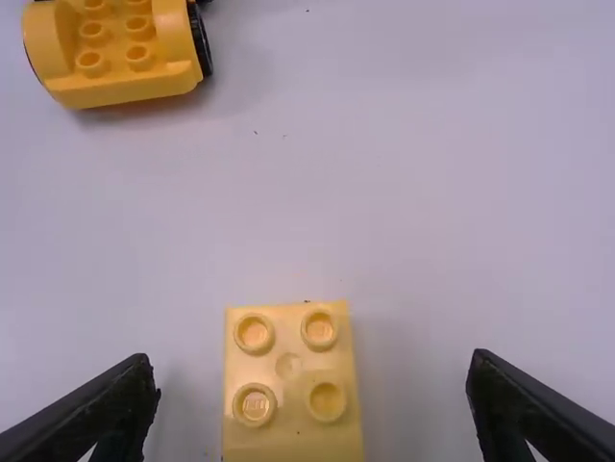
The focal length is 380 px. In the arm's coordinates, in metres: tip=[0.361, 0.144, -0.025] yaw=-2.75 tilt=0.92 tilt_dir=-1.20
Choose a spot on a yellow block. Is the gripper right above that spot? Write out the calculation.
Yellow block: at (291, 395)
Where the gripper would land: (311, 373)
Error right in the picture ≈ -0.005 m
Error up in the picture ≈ -0.006 m
Picture right, in the arm's axes = (cos(yaw), sin(yaw)) = (cos(-2.75), sin(-2.75)) = (-0.924, -0.382)
Picture up, in the arm's axes = (-sin(yaw), cos(yaw)) = (0.382, -0.924)
Move = error right × picture right + error up × picture up = -0.005 × (-0.924, -0.382) + (-0.006) × (0.382, -0.924) = (0.002, 0.007) m
New position = tip + move = (0.361, 0.144) + (0.002, 0.007) = (0.363, 0.151) m
Distance to move = √(0.002² + 0.007²) = 0.007 m
Lined up (within 0.02 m)? 0.007 < 0.02, so yes
